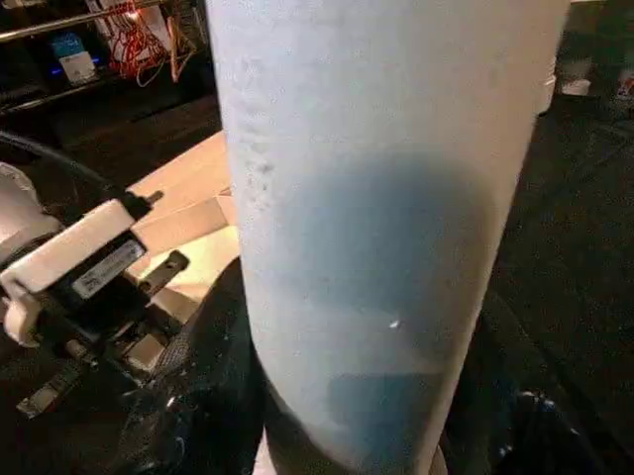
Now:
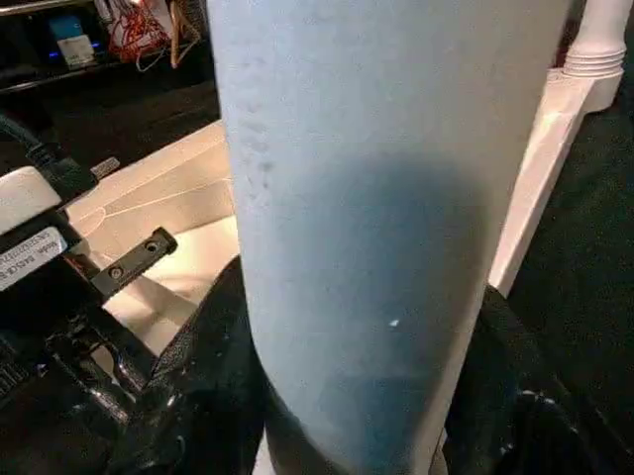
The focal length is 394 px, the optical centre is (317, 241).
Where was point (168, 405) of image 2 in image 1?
on the gripper
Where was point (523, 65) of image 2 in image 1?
on the gripper
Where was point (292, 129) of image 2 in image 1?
moved
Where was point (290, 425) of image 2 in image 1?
on the gripper
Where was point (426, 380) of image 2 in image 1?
on the gripper
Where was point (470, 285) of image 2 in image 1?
on the gripper
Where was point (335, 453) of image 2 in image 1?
moved
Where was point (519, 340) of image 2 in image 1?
on the gripper
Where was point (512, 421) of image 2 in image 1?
on the gripper
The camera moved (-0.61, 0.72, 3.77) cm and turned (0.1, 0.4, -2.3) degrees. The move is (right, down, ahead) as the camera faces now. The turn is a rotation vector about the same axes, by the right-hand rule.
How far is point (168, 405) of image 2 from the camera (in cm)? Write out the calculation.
In image 1: it moves with the camera, so can't triangulate
Depth by eye ≈ 5.7 cm
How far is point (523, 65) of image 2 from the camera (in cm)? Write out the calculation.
In image 1: it moves with the camera, so can't triangulate
Depth by eye ≈ 4.4 cm
